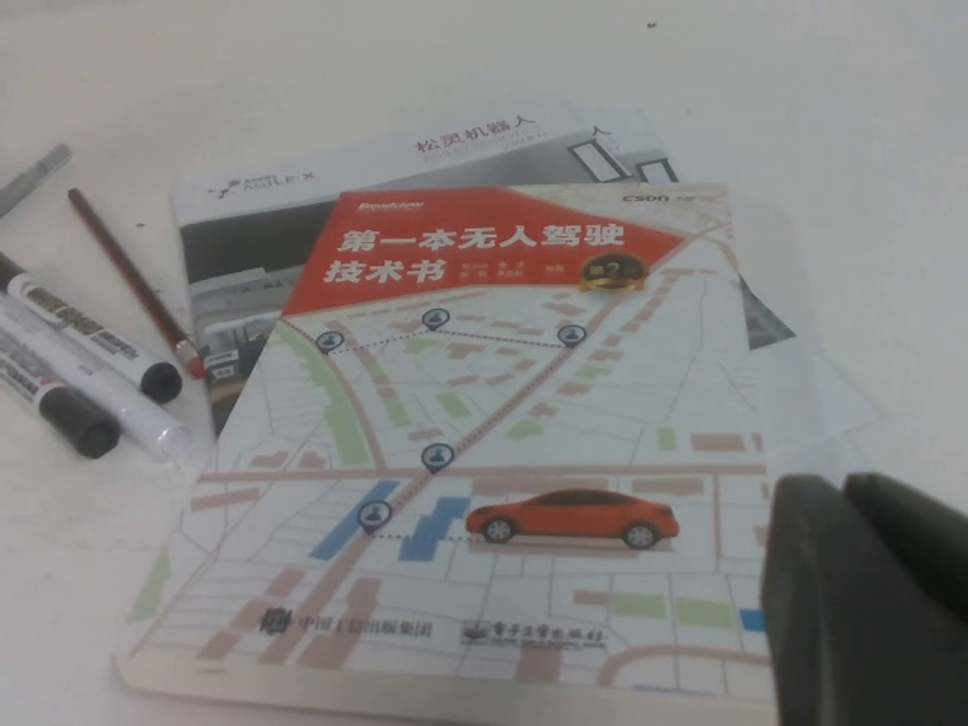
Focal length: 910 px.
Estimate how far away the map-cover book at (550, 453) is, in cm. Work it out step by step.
Real span ≈ 18.3 cm
Edges: (214, 453), (761, 453)
Span in the image = 761 - 214 = 547 px
Distance = focal length * real span / span in the image = 910 * 18.3 / 547 = 30.4 cm
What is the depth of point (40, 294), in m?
0.410
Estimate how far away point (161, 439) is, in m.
0.333
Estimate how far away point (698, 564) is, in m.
0.256
